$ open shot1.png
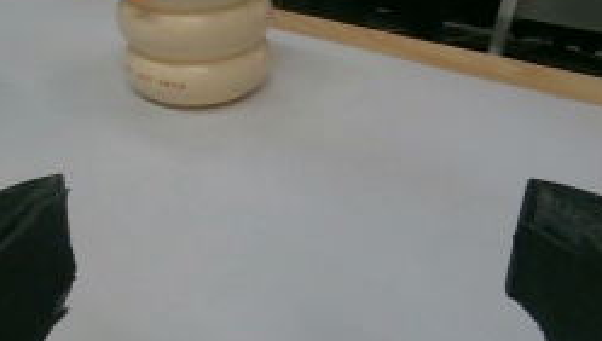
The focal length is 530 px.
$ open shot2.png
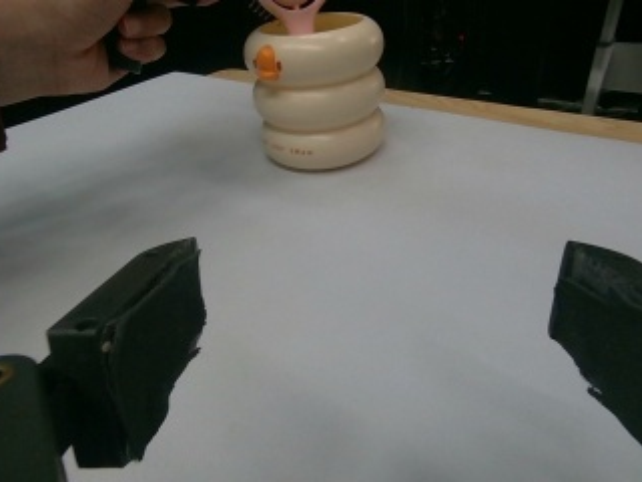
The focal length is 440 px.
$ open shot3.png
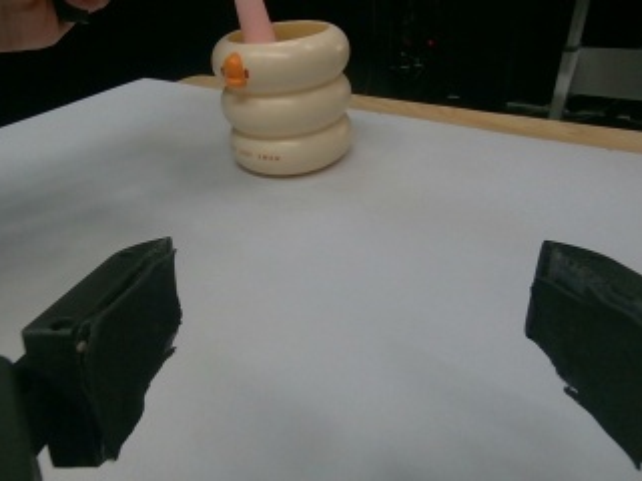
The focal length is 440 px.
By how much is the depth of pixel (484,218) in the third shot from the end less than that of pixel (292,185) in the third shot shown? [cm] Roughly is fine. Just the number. 6
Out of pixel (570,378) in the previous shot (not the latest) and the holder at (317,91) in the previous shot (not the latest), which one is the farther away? holder at (317,91) in the previous shot (not the latest)
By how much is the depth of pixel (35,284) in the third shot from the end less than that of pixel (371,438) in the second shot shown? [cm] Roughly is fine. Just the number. 9
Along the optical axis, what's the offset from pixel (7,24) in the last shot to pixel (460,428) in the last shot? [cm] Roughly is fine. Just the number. -7
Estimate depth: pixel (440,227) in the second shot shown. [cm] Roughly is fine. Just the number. 26
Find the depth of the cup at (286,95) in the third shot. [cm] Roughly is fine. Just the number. 30
